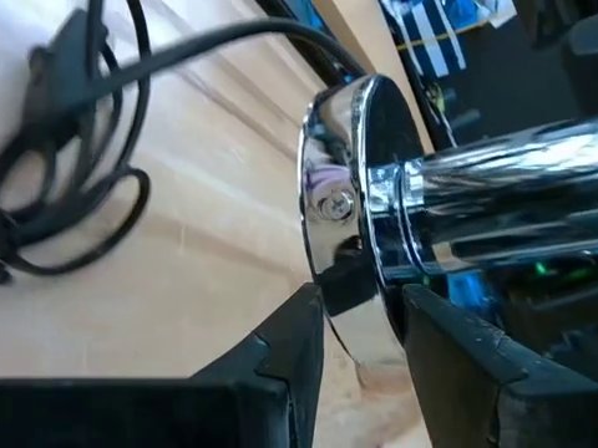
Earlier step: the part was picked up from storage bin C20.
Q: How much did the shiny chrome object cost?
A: Can't tell from the photo
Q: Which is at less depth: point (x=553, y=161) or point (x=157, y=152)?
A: Between point (x=553, y=161) and point (x=157, y=152), the one closer to the camera is point (x=553, y=161).
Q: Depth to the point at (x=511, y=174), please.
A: The z-distance from the camera to the point at (x=511, y=174) is 4.1 in.
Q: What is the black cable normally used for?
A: Carrying electrical power or signals
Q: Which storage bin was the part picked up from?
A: C20
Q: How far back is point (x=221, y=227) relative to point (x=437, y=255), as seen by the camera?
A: How much farther point (x=221, y=227) is than point (x=437, y=255) from the camera: 5.6 in.
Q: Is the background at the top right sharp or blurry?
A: Blurry
